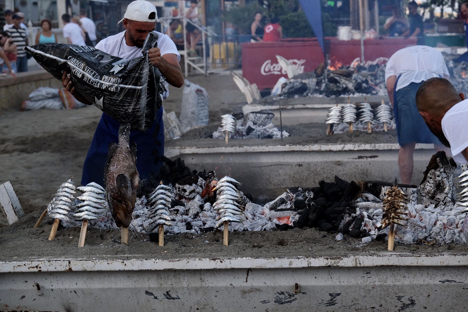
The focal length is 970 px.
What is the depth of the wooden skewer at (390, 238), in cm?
591.0
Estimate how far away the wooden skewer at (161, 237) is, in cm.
647.3
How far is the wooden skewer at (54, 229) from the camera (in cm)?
671.1
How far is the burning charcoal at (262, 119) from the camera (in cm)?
1375.0
